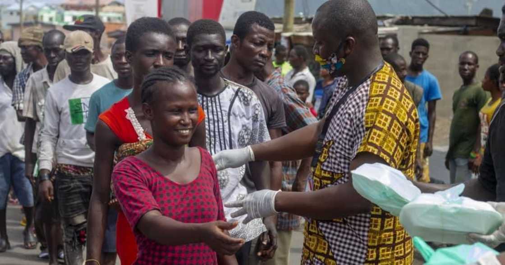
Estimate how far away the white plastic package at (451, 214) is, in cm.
243.6
